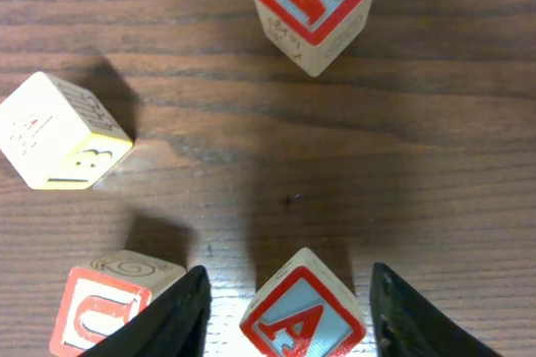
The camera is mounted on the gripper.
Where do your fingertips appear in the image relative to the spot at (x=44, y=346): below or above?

Above

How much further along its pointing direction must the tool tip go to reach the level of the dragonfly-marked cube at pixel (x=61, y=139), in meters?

0.034 meters

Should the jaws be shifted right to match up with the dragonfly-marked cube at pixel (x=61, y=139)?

No

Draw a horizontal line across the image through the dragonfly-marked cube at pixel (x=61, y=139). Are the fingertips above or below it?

Below

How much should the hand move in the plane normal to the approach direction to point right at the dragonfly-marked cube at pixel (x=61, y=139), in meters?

0.076 meters left, 0.035 meters up

